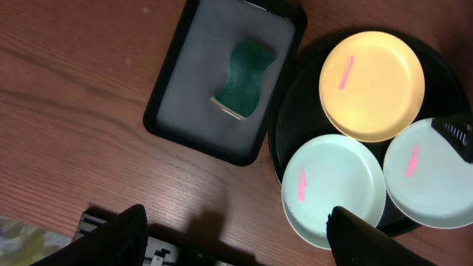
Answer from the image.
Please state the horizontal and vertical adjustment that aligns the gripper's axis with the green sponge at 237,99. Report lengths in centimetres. The sideways and vertical offset from the gripper's axis to the green sponge at 237,99 is 0.1 centimetres to the left and 4.8 centimetres down.
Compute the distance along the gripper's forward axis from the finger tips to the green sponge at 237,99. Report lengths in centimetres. About 29.6 centimetres along the axis.
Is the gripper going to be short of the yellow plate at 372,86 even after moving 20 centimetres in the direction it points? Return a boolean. True
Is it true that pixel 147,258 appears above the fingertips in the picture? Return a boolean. False.
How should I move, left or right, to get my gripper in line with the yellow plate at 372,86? Hmm, right.
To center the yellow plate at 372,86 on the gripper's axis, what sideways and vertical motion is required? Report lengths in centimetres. You'd move 23.4 centimetres to the right and 3.8 centimetres down.
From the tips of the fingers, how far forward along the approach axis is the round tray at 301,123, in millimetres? 312 millimetres in the pointing direction.
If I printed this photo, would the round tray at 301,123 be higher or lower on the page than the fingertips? In the photo, the round tray at 301,123 appears higher than the fingertips.
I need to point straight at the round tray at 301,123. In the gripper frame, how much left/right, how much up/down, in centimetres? In the gripper's own frame, pointing the fingers straight at the round tray at 301,123 calls for a shift of 10.9 centimetres to the right and 9.6 centimetres down.
